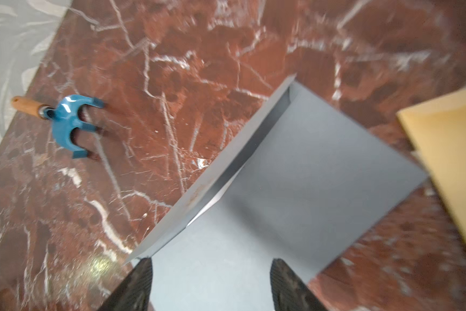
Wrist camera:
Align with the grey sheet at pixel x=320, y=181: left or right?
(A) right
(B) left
A
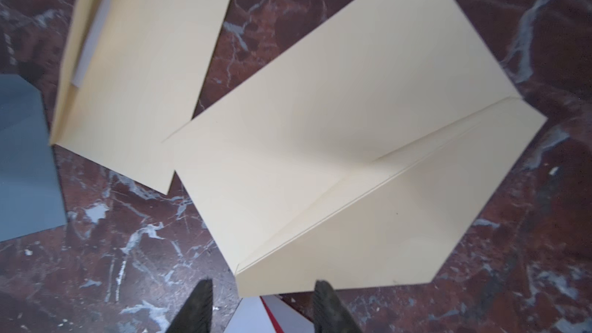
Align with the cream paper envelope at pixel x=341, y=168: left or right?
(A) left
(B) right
B
